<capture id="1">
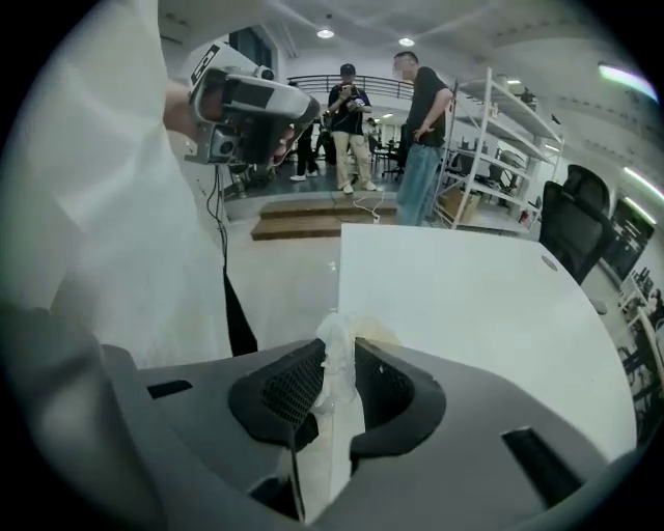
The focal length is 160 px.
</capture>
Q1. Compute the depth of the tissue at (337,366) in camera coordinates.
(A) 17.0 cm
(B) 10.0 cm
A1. B

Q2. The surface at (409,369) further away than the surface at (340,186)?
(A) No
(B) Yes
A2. A

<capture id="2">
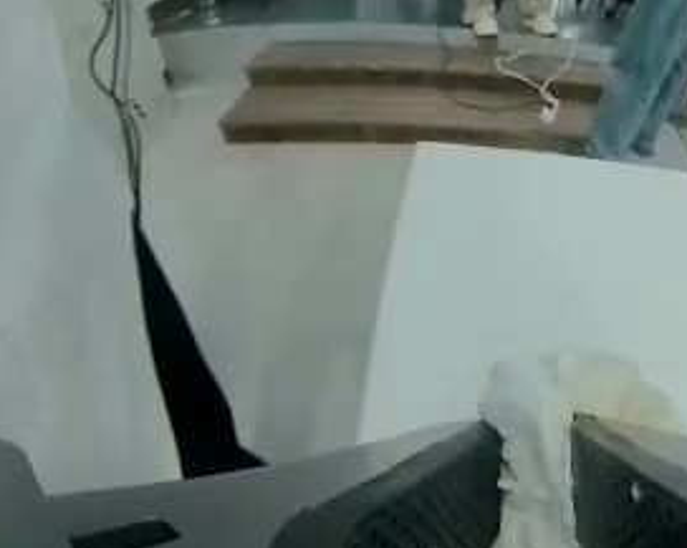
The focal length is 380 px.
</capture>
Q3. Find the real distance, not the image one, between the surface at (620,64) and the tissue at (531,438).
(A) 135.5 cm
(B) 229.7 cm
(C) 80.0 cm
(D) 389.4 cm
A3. A

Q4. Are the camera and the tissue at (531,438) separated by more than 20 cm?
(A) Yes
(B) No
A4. B

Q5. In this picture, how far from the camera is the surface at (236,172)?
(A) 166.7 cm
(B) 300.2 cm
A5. A

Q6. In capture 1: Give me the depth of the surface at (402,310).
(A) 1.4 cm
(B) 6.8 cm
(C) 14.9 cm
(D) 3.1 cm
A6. C

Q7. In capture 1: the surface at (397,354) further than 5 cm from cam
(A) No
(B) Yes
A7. B

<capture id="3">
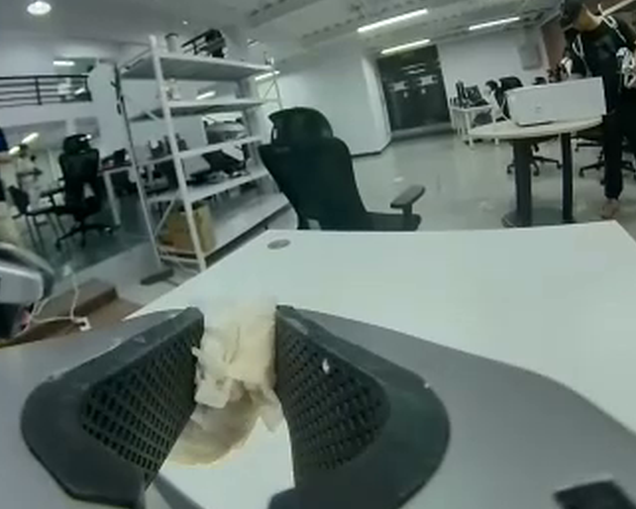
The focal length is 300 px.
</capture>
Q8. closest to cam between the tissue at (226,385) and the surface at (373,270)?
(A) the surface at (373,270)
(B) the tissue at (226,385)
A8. B

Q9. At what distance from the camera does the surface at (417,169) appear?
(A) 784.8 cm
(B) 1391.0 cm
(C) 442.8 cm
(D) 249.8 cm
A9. C

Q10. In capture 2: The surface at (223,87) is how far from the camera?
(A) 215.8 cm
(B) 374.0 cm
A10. A

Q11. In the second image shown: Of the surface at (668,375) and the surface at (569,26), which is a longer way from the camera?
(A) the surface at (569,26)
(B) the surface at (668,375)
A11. A

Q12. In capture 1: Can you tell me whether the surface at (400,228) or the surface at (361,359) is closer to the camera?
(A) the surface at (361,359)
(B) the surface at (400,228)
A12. A

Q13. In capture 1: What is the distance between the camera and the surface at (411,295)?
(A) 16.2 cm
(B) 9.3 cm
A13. A

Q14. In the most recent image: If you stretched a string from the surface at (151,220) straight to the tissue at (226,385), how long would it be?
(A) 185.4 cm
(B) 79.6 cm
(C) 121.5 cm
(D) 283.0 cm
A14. D

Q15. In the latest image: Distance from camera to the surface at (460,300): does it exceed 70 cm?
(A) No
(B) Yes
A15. A

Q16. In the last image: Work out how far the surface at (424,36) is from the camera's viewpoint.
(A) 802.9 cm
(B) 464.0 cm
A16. B

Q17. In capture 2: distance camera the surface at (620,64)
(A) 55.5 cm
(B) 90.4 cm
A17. B

